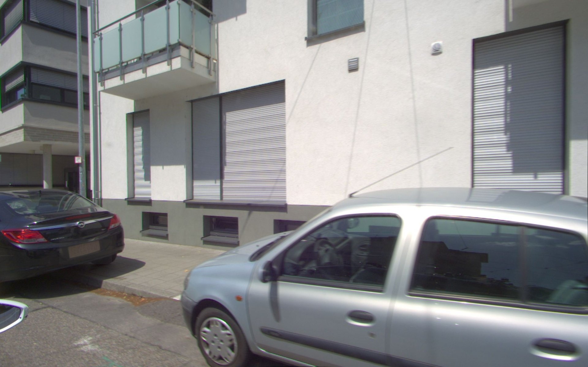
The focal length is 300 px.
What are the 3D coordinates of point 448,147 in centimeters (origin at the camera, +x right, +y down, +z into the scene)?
(232, -60, 452)

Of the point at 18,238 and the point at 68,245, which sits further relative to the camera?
the point at 68,245

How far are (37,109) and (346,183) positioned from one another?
14074 mm

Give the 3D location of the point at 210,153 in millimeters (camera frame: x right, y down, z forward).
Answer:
(-2028, -833, 7235)

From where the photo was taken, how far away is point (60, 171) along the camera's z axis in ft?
58.3

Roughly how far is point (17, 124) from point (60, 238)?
12404 mm

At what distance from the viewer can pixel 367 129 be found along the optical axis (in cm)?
510

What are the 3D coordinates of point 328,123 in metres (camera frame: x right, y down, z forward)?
(0.61, -1.14, 5.47)

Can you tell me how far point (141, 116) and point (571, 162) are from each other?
9.35 meters

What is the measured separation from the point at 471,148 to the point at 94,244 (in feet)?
19.4

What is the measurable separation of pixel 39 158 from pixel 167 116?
14807 mm

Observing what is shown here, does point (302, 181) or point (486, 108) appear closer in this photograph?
point (486, 108)

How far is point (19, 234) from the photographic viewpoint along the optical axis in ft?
13.7

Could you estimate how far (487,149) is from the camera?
445 cm

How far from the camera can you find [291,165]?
5.89 metres

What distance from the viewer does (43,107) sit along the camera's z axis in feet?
41.8

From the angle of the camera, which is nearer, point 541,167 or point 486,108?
point 541,167

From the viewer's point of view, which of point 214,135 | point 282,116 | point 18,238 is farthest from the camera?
point 214,135

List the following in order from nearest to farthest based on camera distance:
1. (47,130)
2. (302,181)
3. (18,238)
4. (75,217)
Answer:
(18,238), (75,217), (302,181), (47,130)

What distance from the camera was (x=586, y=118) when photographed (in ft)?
12.3

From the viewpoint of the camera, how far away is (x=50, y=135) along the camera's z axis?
42.2 feet

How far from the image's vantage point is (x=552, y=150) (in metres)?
4.07

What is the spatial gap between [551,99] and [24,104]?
55.6ft
